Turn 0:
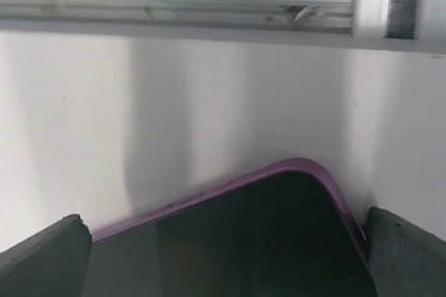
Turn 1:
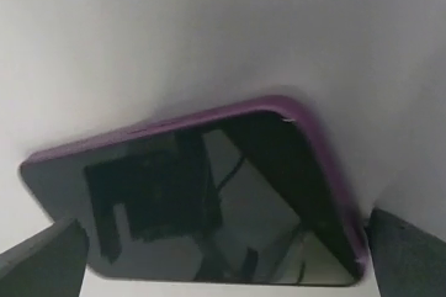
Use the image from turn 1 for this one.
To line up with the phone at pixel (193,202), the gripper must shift left.
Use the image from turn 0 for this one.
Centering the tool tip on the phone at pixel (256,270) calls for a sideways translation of 0.4 inches right.
